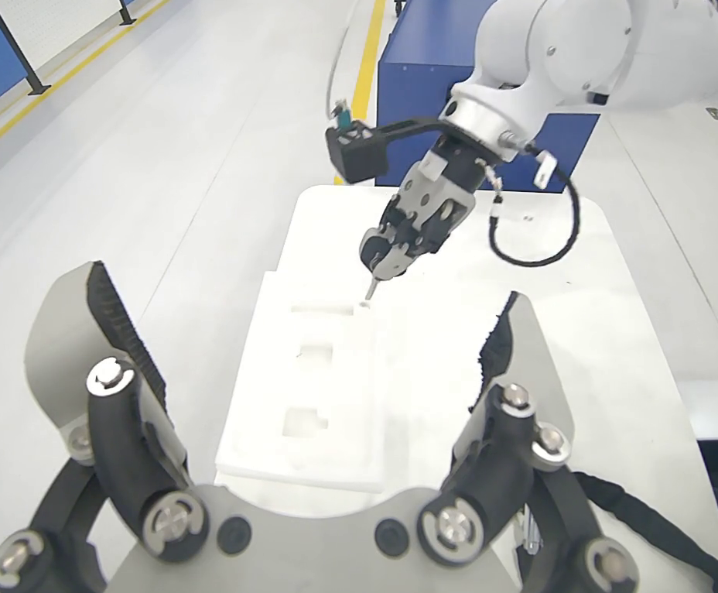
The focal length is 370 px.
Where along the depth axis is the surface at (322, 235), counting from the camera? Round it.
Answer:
71 cm
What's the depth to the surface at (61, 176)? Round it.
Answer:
181 cm
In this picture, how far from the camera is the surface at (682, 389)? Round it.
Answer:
82 cm
